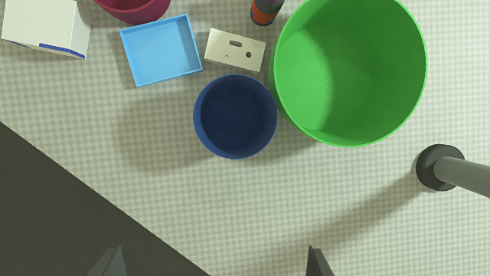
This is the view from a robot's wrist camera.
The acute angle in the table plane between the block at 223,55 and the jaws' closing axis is 13°.
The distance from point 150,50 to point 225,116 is 16.8 centimeters.
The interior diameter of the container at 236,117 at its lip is 11.7 centimeters.
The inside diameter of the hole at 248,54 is 1.0 centimeters.
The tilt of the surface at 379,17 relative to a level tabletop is 84°.
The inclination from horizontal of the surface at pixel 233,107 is 0°.
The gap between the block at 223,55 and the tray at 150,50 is 0.7 centimeters.
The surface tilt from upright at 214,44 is 90°.
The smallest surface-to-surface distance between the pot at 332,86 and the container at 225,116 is 0.6 centimeters.
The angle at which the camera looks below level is 83°.
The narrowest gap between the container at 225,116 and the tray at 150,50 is 3.7 centimeters.
